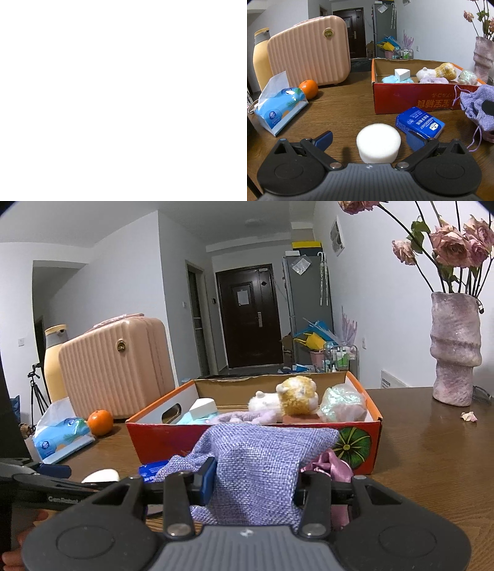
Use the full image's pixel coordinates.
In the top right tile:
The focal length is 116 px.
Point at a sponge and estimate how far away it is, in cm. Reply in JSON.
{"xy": [378, 142], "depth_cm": 14.2}
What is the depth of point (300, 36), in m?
0.261
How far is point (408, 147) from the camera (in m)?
0.165
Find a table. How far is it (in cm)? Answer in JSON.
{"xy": [342, 111], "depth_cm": 25.6}
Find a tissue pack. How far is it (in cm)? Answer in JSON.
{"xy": [420, 123], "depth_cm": 16.9}
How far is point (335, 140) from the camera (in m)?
0.186
